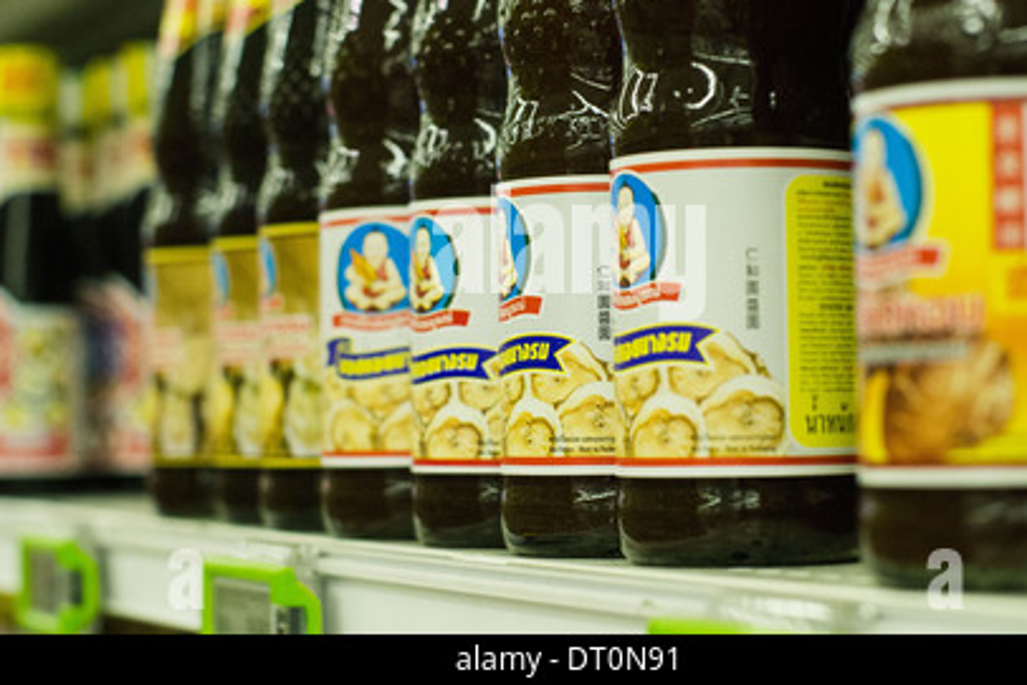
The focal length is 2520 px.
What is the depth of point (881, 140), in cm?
66.9
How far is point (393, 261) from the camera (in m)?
0.914
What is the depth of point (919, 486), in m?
0.656
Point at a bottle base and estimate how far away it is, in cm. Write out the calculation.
Location: (739, 521)
Edges: (621, 521), (856, 519)
Span in pixels = sqrt((856 - 621)^2 + (521 - 519)^2) = 235 px
Actual span ≈ 7.0 cm
Distance = focal length * actual span / span in pixels = 2520 * 7.0 / 235 = 75.1 cm
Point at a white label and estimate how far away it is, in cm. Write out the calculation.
Location: (734, 312)
Edges: (729, 150), (739, 473)
Span in pixels = sqrt((739 - 729)^2 + (473 - 150)^2) = 323 px
Actual span ≈ 9.5 cm
Distance = focal length * actual span / span in pixels = 2520 * 9.5 / 323 = 74.1 cm
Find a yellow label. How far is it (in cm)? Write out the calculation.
Location: (292, 347)
Edges: (292, 223), (292, 463)
Span in pixels = 463 - 223 = 240 px
Actual span ≈ 9.4 cm
Distance = focal length * actual span / span in pixels = 2520 * 9.4 / 240 = 98.7 cm
